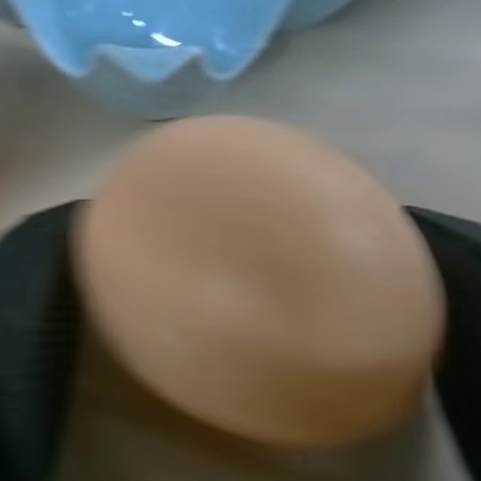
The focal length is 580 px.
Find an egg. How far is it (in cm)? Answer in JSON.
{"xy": [257, 279], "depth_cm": 6.5}
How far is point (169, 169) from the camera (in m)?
0.073
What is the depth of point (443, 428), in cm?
7.8
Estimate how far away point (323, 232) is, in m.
0.068
